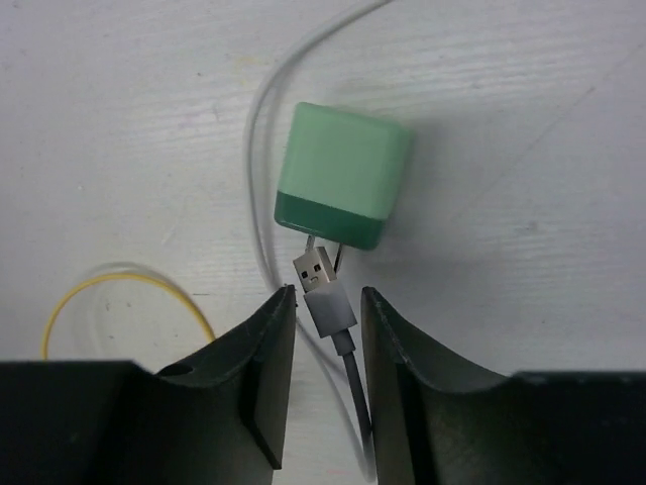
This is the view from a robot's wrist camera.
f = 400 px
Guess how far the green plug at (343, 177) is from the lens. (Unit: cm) 13.5
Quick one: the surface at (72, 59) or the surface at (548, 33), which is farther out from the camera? surface at (72, 59)
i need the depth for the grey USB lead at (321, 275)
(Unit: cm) 13.9
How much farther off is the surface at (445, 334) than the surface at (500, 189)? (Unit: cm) 2.2
